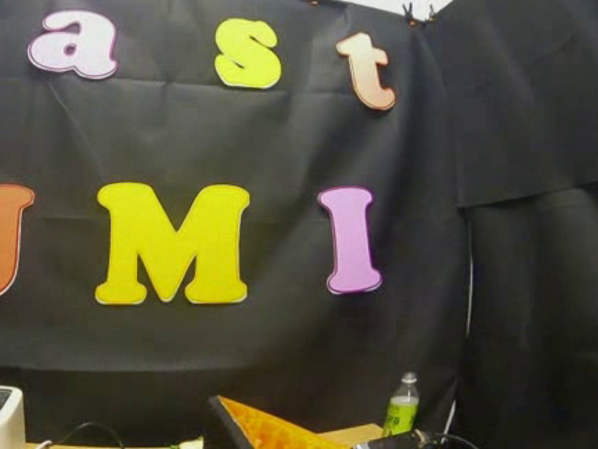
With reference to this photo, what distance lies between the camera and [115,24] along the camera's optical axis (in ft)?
3.170

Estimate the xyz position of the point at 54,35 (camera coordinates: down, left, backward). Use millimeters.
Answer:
(-545, 557, -877)

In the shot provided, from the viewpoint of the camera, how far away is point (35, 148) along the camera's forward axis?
83.1 centimetres

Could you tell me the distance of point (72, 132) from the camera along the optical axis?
2.869 feet

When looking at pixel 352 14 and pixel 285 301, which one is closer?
pixel 285 301

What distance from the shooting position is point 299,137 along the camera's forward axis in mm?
1091

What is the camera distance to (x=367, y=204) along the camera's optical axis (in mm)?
1132

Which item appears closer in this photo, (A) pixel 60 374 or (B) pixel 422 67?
(A) pixel 60 374

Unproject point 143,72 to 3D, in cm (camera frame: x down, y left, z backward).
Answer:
(-42.3, 35.4, -97.1)

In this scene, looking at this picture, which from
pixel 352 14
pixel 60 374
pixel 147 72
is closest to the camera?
pixel 60 374

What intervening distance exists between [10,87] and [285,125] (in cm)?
68.5

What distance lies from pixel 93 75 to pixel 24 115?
203mm

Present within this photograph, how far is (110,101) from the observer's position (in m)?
0.924

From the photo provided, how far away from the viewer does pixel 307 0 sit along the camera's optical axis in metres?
1.205

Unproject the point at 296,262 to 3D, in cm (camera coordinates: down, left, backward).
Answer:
(9.9, 0.2, -103.5)

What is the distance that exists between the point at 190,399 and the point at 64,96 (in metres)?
0.844

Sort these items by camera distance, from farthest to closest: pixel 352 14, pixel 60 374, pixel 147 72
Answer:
pixel 352 14, pixel 147 72, pixel 60 374

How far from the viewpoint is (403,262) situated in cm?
115.3

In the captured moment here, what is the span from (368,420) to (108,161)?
3.145 ft

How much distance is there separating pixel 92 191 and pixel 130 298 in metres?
0.280

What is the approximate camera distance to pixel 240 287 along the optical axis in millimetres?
983

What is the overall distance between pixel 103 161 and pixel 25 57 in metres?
0.369

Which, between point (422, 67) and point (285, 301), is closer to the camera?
point (285, 301)
